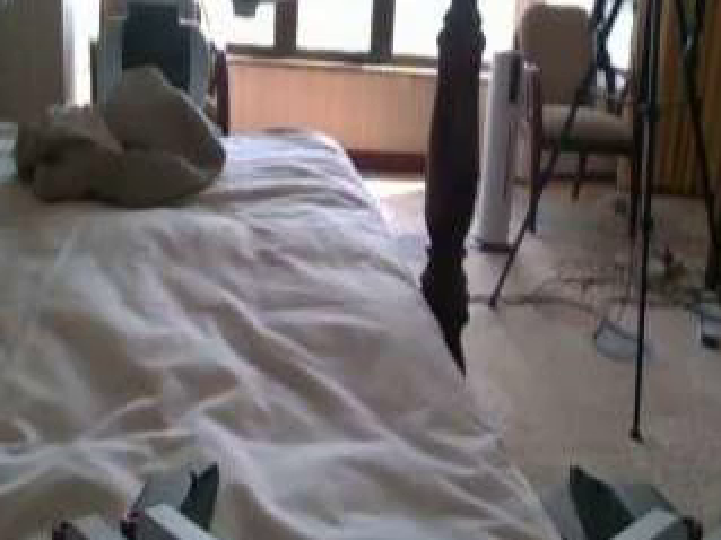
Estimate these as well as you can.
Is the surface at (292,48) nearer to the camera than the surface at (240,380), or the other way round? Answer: the surface at (240,380)
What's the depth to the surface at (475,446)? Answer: 1.9ft
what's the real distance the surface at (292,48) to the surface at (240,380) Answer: 13.7ft
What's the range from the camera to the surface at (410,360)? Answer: 2.3ft
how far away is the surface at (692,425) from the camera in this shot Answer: 6.8ft
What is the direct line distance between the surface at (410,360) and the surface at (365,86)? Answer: 12.7ft
